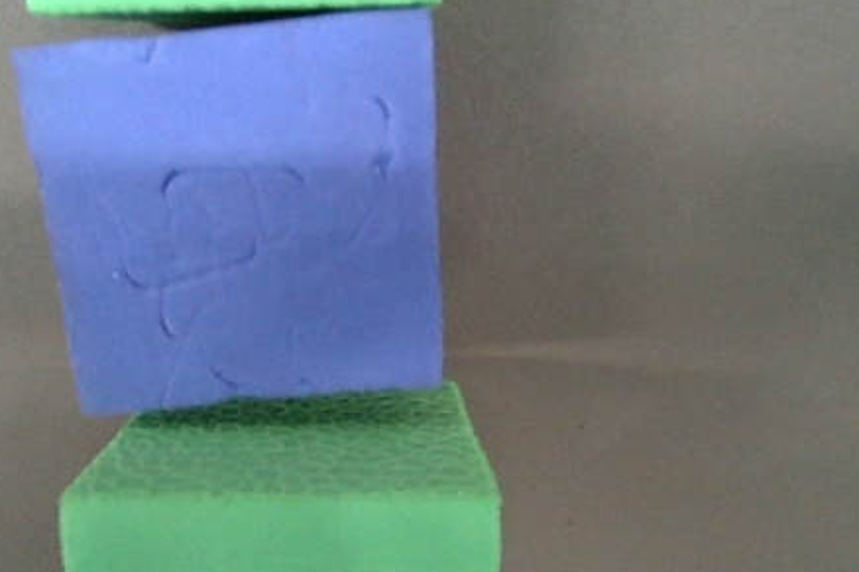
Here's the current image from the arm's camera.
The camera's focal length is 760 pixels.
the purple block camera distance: 0.11 m
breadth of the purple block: 0.06 m
